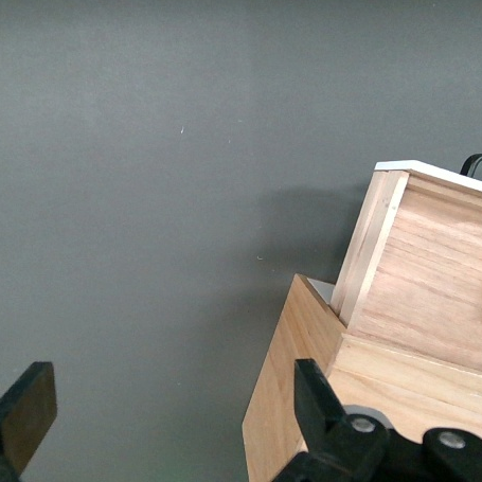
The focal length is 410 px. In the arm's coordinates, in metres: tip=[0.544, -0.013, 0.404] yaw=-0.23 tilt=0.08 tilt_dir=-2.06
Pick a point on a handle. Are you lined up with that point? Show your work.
Handle: pixel (472, 161)
Going straight down, the gripper lands at: (201, 227)
Offset right in the picture ~ 0.278 m
Offset up in the picture ~ 0.087 m
Picture right, in the arm's axes = (cos(yaw), sin(yaw)) = (cos(-0.23), sin(-0.23)) = (0.974, -0.228)
Picture up, in the arm's axes = (-sin(yaw), cos(yaw)) = (0.228, 0.974)
Move = offset right * picture right + offset up * picture up = 0.278 * (0.974, -0.228) + 0.087 * (0.228, 0.974) = (0.291, 0.021) m
Target = tip + move = (0.544, -0.013) + (0.291, 0.021) = (0.835, 0.008) m
Distance to move = sqrt(0.291**2 + 0.021**2) = 0.292 m
Lined up (within 0.02 m)? 0.292 >= 0.02, so no
